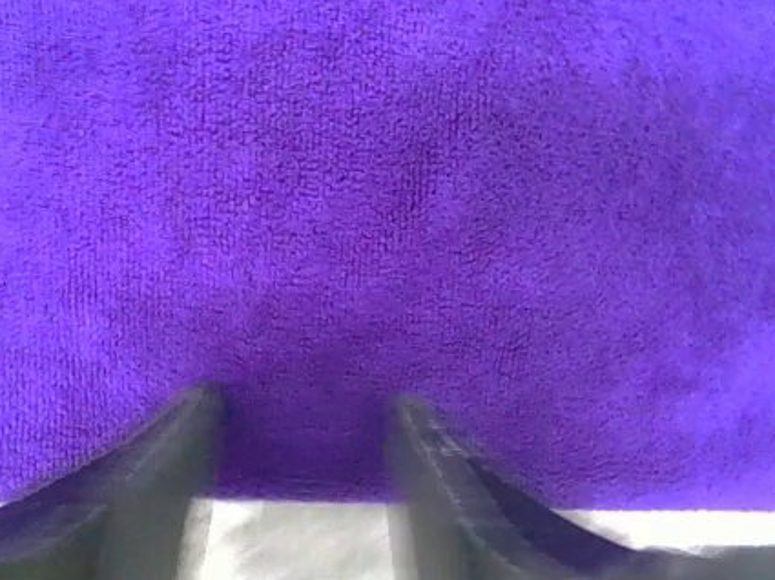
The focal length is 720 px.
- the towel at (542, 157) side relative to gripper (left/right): right
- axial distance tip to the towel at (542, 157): 0.035m
